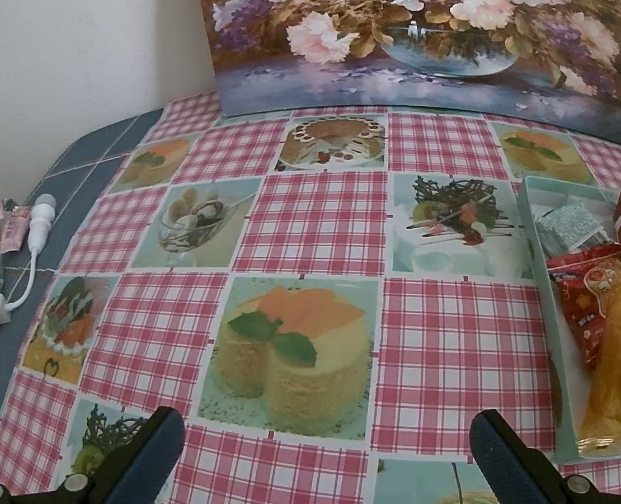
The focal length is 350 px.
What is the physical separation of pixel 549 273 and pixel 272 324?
0.209m

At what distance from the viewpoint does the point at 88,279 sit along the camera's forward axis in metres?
0.318

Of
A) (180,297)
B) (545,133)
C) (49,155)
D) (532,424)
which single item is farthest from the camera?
(49,155)

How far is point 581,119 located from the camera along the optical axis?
33.6 cm

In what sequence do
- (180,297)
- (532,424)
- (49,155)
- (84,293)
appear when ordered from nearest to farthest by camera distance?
(532,424)
(180,297)
(84,293)
(49,155)

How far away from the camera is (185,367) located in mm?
233

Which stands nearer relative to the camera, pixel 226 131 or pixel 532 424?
pixel 532 424

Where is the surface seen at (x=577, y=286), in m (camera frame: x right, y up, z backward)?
(0.184, -0.016, -0.185)

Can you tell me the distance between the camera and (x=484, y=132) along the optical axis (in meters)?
0.357

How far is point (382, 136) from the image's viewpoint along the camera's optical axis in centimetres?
37.1

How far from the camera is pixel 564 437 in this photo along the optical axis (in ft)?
0.450

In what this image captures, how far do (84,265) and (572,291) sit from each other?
0.467 metres

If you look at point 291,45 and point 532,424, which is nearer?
point 532,424

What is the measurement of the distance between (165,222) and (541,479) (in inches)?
14.56

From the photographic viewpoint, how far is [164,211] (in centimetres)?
35.9

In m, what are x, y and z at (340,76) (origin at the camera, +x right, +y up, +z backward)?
(0.036, 0.232, -0.408)

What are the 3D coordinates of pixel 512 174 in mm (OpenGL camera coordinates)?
(205, 88, -305)

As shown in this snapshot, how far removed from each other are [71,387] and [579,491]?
34.6 centimetres

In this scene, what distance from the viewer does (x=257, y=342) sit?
23.6 centimetres

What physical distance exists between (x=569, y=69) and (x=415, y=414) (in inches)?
17.92

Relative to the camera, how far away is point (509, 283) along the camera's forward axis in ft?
0.752

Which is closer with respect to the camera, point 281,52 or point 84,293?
point 84,293

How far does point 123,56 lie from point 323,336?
0.634m
